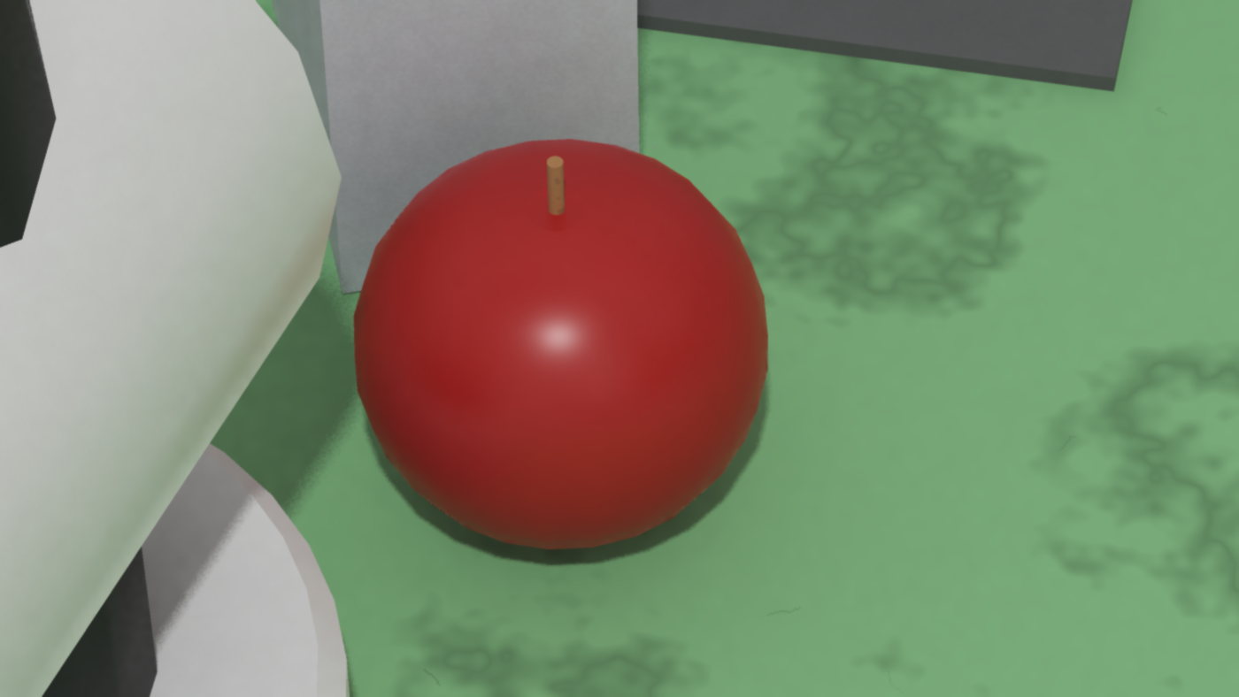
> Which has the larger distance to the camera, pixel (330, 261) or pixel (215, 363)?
Pixel (330, 261).
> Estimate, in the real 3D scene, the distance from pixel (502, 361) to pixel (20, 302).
Approximately 12.9cm.
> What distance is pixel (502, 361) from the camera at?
Approximately 77.1cm.
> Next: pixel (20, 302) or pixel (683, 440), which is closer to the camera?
Pixel (20, 302).
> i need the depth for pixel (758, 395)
Approximately 79.5cm.
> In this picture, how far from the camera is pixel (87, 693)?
Approximately 71.9cm.
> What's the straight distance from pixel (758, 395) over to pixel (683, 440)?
Approximately 2.0cm.
